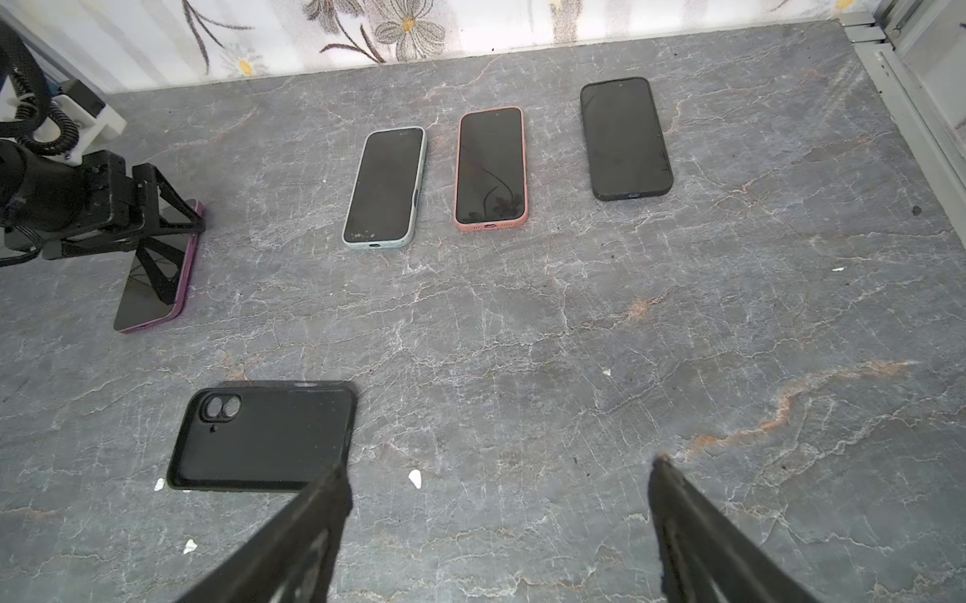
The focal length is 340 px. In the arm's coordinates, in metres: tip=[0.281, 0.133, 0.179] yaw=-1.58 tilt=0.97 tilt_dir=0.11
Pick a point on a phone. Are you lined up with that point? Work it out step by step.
Phone: at (156, 282)
Going straight down, the gripper lands at: (535, 483)
Offset right in the image ≈ -0.375 m
Offset up in the image ≈ 0.176 m
Image right, in the arm's axes = (cos(yaw), sin(yaw)) = (cos(-1.58), sin(-1.58)) = (-0.009, -1.000)
Image up, in the arm's axes = (-sin(yaw), cos(yaw)) = (1.000, -0.009)
Move = offset right × image right + offset up × image up = -0.375 × (-0.009, -1.000) + 0.176 × (1.000, -0.009) = (0.179, 0.373) m
Target = tip + move = (0.281, 0.133) + (0.179, 0.373) = (0.460, 0.506) m
Distance to move = √(0.179² + 0.373²) = 0.414 m
Lined up (within 0.02 m)? 0.414 ≥ 0.02, so no
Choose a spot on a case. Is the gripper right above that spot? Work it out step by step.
Case: at (262, 438)
Going straight down, the gripper lands at: (535, 483)
Offset right in the image ≈ -0.224 m
Offset up in the image ≈ 0.033 m
Image right, in the arm's axes = (cos(yaw), sin(yaw)) = (cos(-1.58), sin(-1.58)) = (-0.009, -1.000)
Image up, in the arm's axes = (-sin(yaw), cos(yaw)) = (1.000, -0.009)
Move = offset right × image right + offset up × image up = -0.224 × (-0.009, -1.000) + 0.033 × (1.000, -0.009) = (0.035, 0.224) m
Target = tip + move = (0.281, 0.133) + (0.035, 0.224) = (0.316, 0.357) m
Distance to move = √(0.035² + 0.224²) = 0.227 m
Lined up (within 0.02 m)? 0.227 ≥ 0.02, so no
